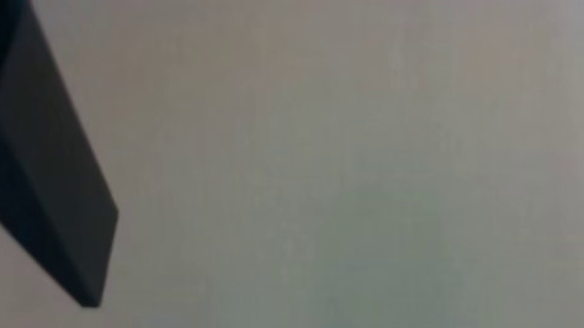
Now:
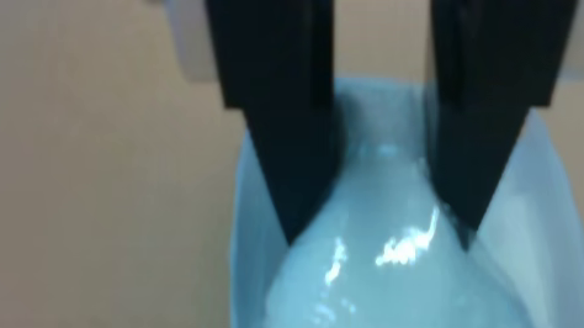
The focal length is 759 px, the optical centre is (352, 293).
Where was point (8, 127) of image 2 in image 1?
[26, 273]
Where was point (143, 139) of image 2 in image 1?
[141, 286]
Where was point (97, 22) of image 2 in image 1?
[111, 183]
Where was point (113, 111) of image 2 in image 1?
[118, 260]
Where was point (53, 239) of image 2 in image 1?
out of view
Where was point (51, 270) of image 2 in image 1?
out of view
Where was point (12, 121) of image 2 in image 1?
[31, 267]
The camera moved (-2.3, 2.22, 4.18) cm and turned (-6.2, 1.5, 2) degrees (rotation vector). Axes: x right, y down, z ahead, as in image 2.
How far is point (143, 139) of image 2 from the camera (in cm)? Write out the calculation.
In image 1: (141, 286)
Lens distortion: small
With the camera's turn undone = (141, 286) rotated by (6.2, -1.5, -2) degrees = (116, 211)
Parallax in y = 211 − 139 = 72 px
Pixels from centre = 211 − 293 = -82 px
Depth = (focal length × move down − pixels from centre × move ahead) ÷ parallax = (759 × 2.22 − (-82) × 4.18) ÷ 72 = (1684.98 − (-342.76)) ÷ 72 = 2027.74 ÷ 72 = 28.2 cm
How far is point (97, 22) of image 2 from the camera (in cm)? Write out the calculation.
In image 1: (111, 183)
Lens distortion: small
With the camera's turn undone = (111, 183) rotated by (6.2, -1.5, -2) degrees = (78, 105)
Parallax in y = 105 − 22 = 83 px
Pixels from centre = 105 − 293 = -188 px
Depth = (focal length × move down − pixels from centre × move ahead) ÷ parallax = (759 × 2.22 − (-188) × 4.18) ÷ 83 = (1684.98 − (-785.84)) ÷ 83 = 2470.82 ÷ 83 = 29.8 cm
